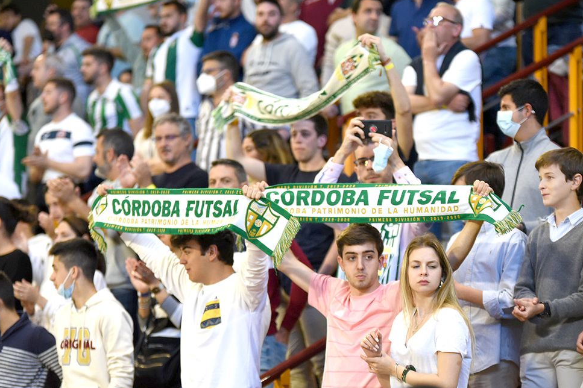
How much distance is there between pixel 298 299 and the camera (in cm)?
1144

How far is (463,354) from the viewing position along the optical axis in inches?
345

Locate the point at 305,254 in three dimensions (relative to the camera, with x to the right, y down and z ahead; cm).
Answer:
(9, 40, 1295)

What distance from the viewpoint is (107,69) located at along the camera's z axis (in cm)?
1970

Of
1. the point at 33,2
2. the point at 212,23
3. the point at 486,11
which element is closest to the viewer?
the point at 486,11

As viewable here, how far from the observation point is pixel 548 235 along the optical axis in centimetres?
1010

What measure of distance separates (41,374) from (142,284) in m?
1.10

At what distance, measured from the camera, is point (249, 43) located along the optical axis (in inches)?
758

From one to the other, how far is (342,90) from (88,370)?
2258 millimetres

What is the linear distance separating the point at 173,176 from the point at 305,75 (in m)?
3.49

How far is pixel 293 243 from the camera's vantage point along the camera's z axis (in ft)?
36.7

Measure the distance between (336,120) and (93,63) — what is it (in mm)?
3587

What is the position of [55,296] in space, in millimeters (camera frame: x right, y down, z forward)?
(-1611, 701, 13470)

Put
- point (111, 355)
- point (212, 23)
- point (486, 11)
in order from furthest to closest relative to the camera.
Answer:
1. point (212, 23)
2. point (486, 11)
3. point (111, 355)

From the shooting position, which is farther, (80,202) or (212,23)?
(212,23)

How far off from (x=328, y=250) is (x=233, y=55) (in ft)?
18.7

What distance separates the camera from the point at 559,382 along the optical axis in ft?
32.0

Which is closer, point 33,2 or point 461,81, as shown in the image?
point 461,81

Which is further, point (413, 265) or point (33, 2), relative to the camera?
point (33, 2)

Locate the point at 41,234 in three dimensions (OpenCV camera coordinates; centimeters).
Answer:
(-207, 34, 1634)

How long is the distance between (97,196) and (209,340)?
160 centimetres

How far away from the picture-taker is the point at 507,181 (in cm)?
1150

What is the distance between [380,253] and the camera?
992 centimetres
